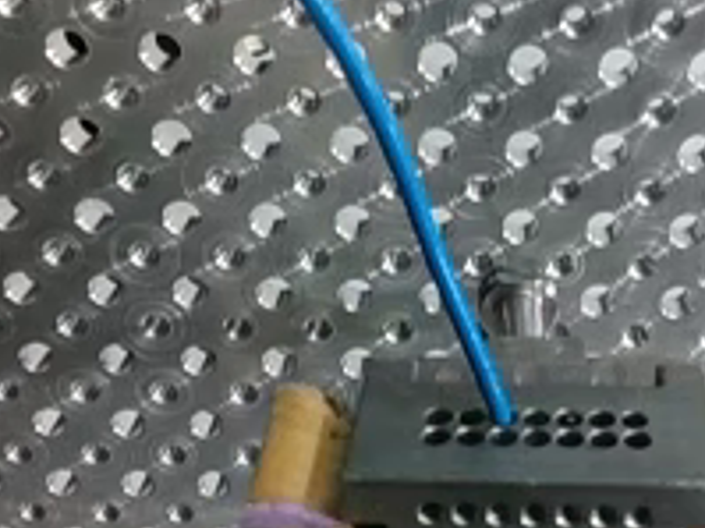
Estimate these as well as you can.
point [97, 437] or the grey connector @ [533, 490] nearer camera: grey connector @ [533, 490]
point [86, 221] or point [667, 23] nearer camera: point [667, 23]
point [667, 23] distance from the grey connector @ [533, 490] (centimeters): 14
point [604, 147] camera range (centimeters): 24
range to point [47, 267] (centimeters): 27
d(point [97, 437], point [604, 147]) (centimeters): 15
